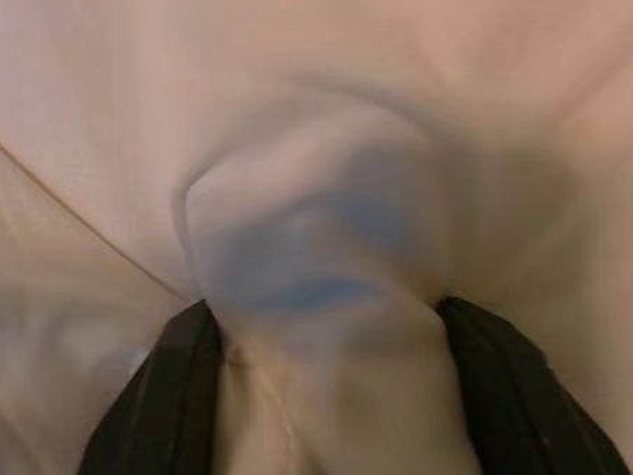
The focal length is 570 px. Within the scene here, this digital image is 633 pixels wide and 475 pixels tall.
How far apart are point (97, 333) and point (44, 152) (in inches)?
1.30

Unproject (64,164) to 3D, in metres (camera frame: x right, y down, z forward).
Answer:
(-0.044, -0.013, 0.099)

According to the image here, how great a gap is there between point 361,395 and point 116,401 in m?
0.04

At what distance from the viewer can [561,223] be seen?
4.15 inches

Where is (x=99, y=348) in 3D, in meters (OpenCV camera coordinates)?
(-0.037, 0.019, 0.096)

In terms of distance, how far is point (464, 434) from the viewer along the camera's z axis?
0.269 feet

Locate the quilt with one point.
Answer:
(309,238)

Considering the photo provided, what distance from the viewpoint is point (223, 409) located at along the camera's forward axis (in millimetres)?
89

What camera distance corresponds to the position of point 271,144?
9.3 cm

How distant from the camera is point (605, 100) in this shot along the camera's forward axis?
0.10 meters

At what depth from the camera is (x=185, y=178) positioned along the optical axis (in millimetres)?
97

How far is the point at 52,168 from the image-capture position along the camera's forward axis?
3.89 inches

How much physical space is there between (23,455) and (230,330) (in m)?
0.04

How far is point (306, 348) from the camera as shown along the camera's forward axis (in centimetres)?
9.2

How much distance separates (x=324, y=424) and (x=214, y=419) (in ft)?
0.06
